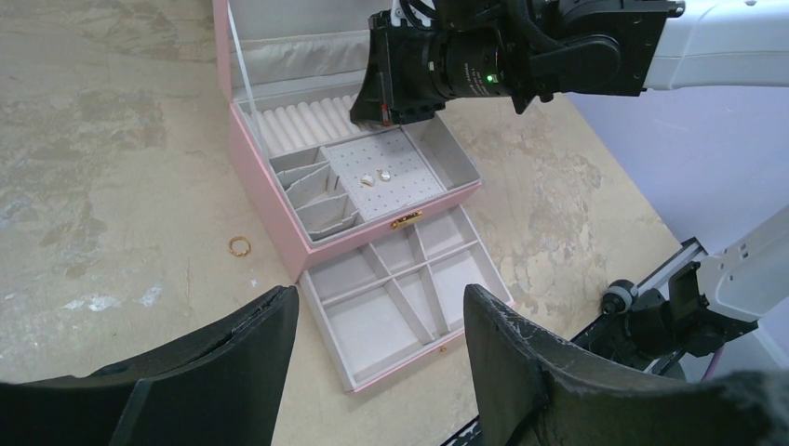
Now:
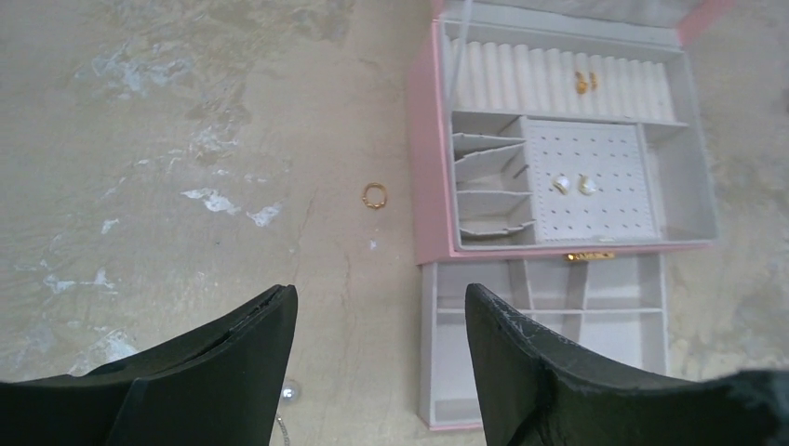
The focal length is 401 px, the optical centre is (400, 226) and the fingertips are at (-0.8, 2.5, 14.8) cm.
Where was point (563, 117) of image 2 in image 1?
[349, 138]
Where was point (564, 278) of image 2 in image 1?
[407, 248]
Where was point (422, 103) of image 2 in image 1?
[247, 163]
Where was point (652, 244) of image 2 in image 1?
[442, 195]
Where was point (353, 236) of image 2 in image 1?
[234, 282]
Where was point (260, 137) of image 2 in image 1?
[121, 238]
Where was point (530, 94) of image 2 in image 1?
[320, 131]
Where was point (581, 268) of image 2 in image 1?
[413, 235]
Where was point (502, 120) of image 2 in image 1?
[309, 155]
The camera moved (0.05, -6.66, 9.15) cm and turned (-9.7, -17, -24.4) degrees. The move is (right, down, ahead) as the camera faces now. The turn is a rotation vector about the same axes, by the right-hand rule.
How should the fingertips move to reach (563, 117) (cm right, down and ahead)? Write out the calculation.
Same point in image 1: (349, 138)
Lens distortion: small
Without the rotation = (349, 138) rotated by (9.7, 17, 24.4) degrees = (526, 74)
Shift in y = 74 - 117 = -43 px
Pixels from centre = 74 - 226 = -152 px
Depth = (focal length × move down - pixels from centre × move ahead) / shift = (401 × (-6.66) - (-152) × 9.15) / (-43) = (-2670.66 - (-1390.8)) / (-43) = -1279.86 / (-43) = 29.8 cm
Right of the camera = (x - centre x) × depth / focal length = (563 - 400) × 29.8 / 401 = 12.1 cm
Down from the camera = (y - centre y) × depth / focal length = (117 - 226) × 29.8 / 401 = -8.1 cm
Offset = (right, down, depth) - fingertips = (12.1, -8.1, 29.8) - (-0.8, 2.5, 14.8) = (12.9, -10.6, 15.0) cm
Between the fingers? no
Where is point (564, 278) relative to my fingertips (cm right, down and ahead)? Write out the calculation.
Same point in image 1: (407, 248)
Lens distortion: small
Without the rotation = (407, 248) rotated by (9.7, 17, 24.4) degrees = (531, 208)
Shift in y = 208 - 278 = -70 px
Pixels from centre = 208 - 226 = -18 px
Depth = (focal length × move down - pixels from centre × move ahead) / shift = (401 × (-6.66) - (-18) × 9.15) / (-70) = (-2670.66 - (-164.7)) / (-70) = -2505.96 / (-70) = 35.8 cm
Right of the camera = (x - centre x) × depth / focal length = (564 - 400) × 35.8 / 401 = 14.6 cm
Down from the camera = (y - centre y) × depth / focal length = (278 - 226) × 35.8 / 401 = 4.6 cm
Offset = (right, down, depth) - fingertips = (14.6, 4.6, 35.8) - (-0.8, 2.5, 14.8) = (15.4, 2.1, 21.0) cm
Between the fingers? no
